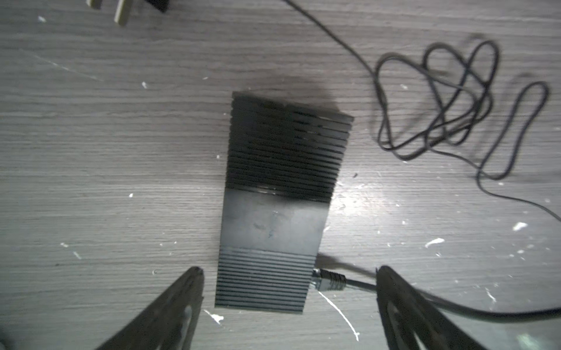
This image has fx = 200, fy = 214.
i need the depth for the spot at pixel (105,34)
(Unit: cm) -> The camera is 11.0 cm from the spot at pixel (105,34).
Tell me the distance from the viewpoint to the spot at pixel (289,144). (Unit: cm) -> 10.9 cm.
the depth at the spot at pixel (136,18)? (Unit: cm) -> It's 10.8 cm away.
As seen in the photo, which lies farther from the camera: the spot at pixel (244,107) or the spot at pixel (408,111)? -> The more distant is the spot at pixel (408,111).
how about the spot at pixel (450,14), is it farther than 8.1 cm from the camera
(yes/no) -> yes
